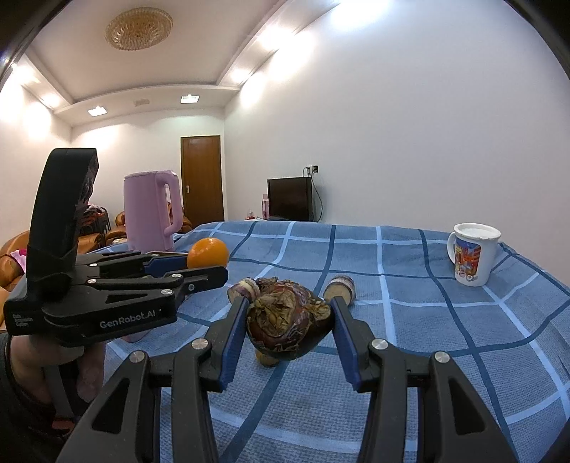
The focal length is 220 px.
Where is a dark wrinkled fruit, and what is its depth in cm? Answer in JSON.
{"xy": [289, 320], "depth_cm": 9.8}
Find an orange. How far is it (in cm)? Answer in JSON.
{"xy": [208, 251], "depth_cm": 17.7}
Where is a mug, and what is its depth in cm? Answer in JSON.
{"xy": [472, 243], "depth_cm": 26.9}
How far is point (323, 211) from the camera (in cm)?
200.1
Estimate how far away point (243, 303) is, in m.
0.109
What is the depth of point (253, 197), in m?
3.302
